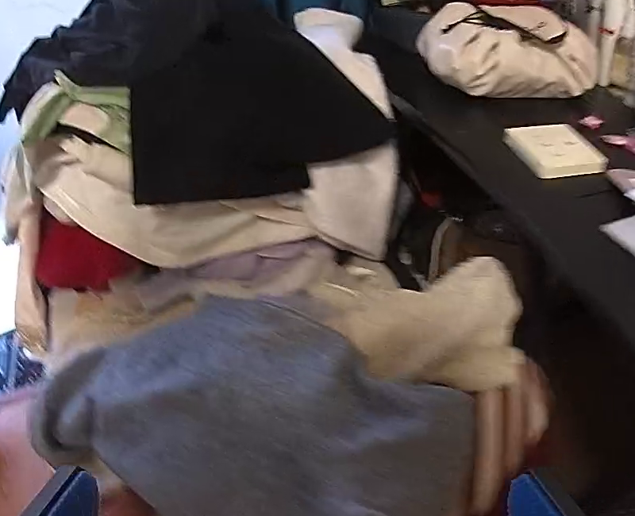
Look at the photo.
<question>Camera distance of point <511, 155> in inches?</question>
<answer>20 inches</answer>
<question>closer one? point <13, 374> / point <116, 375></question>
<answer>point <116, 375></answer>
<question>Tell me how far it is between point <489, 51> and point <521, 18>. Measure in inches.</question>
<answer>5 inches</answer>
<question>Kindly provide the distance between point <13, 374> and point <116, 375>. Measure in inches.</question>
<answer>42 inches</answer>
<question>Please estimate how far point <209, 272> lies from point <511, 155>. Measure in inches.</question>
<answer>15 inches</answer>
